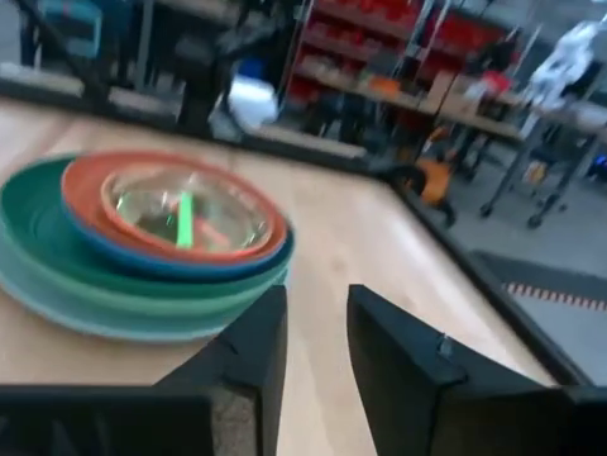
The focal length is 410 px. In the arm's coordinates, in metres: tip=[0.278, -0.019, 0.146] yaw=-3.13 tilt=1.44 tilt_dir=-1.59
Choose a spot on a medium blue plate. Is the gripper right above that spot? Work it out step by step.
Medium blue plate: pixel (223, 264)
Spot straight below the gripper: below the picture
Offset right in the picture ~ -0.022 m
Offset up in the picture ~ 0.165 m
Picture right, in the arm's axes = (cos(yaw), sin(yaw)) = (cos(-3.13), sin(-3.13)) = (-1.000, -0.012)
Picture up, in the arm's axes = (-sin(yaw), cos(yaw)) = (0.012, -1.000)
Move = offset right * picture right + offset up * picture up = -0.022 * (-1.000, -0.012) + 0.165 * (0.012, -1.000) = (0.024, -0.165) m
Goal = tip + move = (0.278, -0.019) + (0.024, -0.165) = (0.302, -0.184) m
Distance to move = sqrt(0.024**2 + (-0.165)**2) = 0.167 m
Lined up (within 0.02 m)? 0.167 >= 0.02, so no
